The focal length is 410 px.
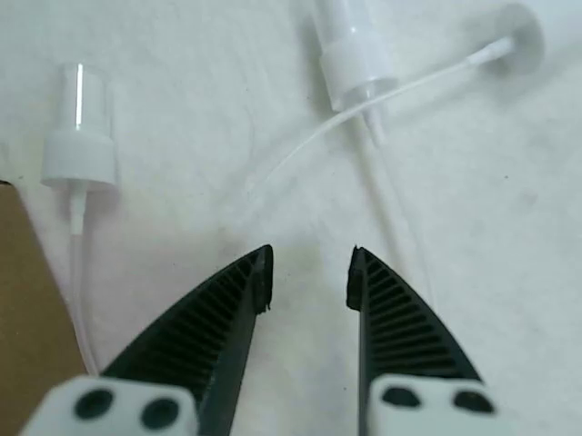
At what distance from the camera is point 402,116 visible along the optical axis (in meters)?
0.152

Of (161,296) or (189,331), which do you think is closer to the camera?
(189,331)

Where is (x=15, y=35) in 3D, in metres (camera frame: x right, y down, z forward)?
(-0.118, -0.076, 0.168)

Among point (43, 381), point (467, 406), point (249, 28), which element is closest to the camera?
point (467, 406)

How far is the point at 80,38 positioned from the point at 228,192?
88 mm

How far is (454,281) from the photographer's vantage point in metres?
0.146

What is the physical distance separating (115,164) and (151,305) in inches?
2.21

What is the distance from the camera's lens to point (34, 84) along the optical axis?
166 mm

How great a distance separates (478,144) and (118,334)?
150mm

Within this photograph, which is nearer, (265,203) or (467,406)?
(467,406)

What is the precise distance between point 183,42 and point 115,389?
13.5cm

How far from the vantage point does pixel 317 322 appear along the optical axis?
0.490ft

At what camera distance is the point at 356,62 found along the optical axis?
0.129 meters

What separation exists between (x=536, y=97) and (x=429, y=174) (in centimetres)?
4.7

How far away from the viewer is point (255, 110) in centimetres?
15.7

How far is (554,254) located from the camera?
144 mm

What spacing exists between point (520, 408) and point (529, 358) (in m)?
0.017

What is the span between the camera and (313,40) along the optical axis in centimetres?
15.7

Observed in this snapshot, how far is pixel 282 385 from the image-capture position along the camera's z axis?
5.86 inches

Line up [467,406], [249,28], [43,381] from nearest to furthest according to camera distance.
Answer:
1. [467,406]
2. [43,381]
3. [249,28]

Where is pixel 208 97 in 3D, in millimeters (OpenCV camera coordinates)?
(-35, -47, 159)

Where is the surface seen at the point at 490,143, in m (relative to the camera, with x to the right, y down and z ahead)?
(0.069, -0.027, 0.148)

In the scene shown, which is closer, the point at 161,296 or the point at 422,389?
the point at 422,389
